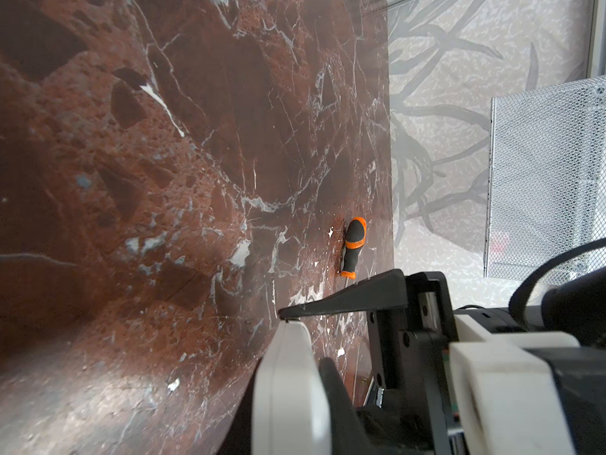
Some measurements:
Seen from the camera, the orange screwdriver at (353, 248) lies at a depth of 0.341 meters.
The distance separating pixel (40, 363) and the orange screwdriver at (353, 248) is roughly 0.300 meters.
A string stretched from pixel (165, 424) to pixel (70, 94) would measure 0.146 meters.
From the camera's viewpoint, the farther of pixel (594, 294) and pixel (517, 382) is pixel (594, 294).
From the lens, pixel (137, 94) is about 0.115 meters away.
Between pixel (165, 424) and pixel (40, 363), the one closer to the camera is pixel (40, 363).
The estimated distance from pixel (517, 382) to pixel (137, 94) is 0.173 meters.
